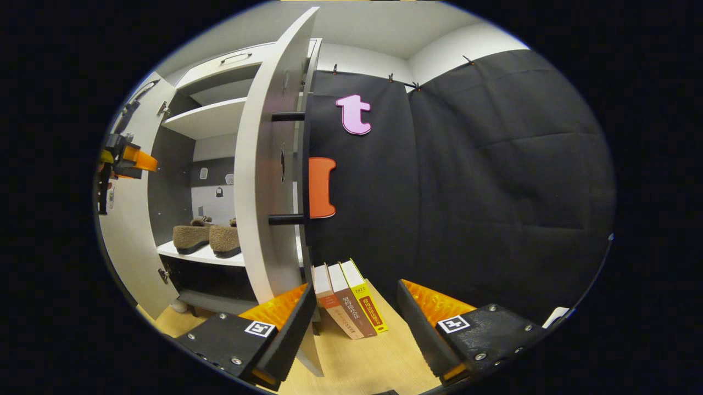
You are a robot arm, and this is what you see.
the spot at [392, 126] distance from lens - 93.8 cm.
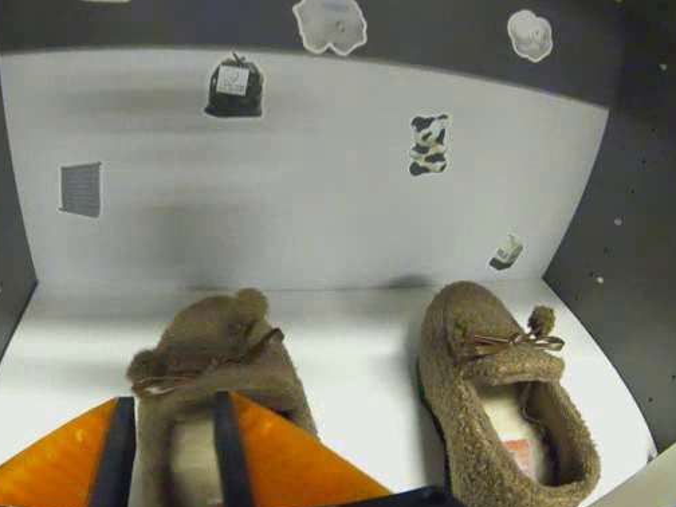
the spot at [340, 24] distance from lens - 23.9 cm.
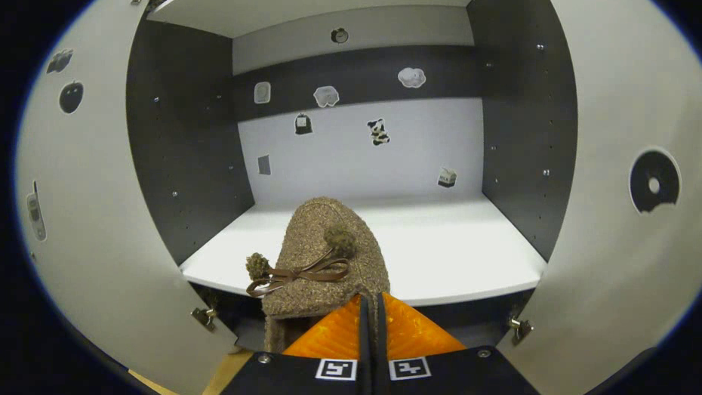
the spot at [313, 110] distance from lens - 44.6 cm.
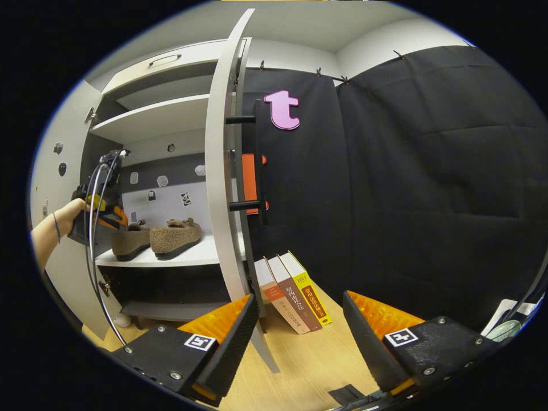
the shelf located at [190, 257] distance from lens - 41.3 cm.
